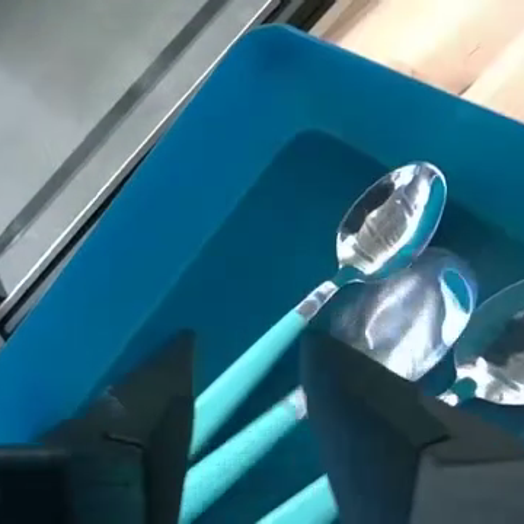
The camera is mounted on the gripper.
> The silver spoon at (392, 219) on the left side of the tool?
no
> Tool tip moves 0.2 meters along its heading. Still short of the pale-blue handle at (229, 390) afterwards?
no
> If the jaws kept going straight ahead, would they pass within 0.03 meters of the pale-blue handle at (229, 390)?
no
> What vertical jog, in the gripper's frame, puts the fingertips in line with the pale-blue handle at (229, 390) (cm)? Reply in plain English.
The gripper's vertical error to the pale-blue handle at (229, 390), expressed in its own frame, is 8 centimeters down.
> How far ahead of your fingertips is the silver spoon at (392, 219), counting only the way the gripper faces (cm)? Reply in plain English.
Along the gripper's pointing direction, the silver spoon at (392, 219) lies ahead of the fingertips by 10 centimeters.
